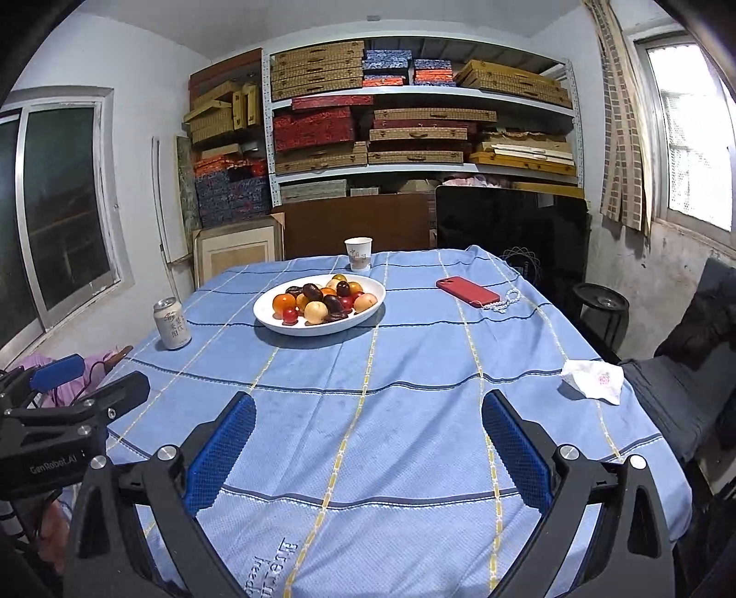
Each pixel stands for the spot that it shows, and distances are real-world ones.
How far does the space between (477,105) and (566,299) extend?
1.341 meters

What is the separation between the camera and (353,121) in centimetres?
126.8

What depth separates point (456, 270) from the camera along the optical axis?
722 millimetres

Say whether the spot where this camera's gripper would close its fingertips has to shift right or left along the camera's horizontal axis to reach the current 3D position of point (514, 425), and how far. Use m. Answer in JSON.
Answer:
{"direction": "right", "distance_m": 0.048}

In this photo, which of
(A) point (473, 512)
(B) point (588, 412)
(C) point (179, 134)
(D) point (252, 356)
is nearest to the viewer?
(A) point (473, 512)

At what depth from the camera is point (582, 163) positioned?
1.255 meters

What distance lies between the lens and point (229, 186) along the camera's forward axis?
5.058 feet

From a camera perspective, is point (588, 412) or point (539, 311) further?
point (539, 311)

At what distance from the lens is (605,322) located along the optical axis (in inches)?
50.89

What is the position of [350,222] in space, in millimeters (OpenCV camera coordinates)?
(-107, -508, 1525)

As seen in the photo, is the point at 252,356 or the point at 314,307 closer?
the point at 252,356

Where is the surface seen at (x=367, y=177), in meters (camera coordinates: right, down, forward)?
(-0.015, -0.795, 1.517)

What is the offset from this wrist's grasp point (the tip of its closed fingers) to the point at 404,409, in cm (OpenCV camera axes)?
(3.9, 7.4, 18.2)

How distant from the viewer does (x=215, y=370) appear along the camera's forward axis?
39.9cm

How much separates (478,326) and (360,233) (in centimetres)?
119.7

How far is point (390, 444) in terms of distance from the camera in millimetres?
268

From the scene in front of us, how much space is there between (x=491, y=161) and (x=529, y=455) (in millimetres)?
1624

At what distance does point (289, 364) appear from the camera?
410 millimetres

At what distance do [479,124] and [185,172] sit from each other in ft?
6.221

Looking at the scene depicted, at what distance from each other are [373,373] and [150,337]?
0.509 m

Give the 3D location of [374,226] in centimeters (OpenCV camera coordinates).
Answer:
(2.4, -48.8, 152.4)

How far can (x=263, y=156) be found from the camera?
186.7cm

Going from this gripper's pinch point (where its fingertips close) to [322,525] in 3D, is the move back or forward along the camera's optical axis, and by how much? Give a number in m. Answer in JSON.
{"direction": "forward", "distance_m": 0.057}

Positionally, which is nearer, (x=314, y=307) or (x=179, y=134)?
(x=314, y=307)

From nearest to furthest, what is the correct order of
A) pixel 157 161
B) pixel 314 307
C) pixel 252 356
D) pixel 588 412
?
pixel 588 412
pixel 252 356
pixel 314 307
pixel 157 161

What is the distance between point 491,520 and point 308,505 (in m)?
0.158

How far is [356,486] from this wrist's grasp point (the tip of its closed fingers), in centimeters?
15.3
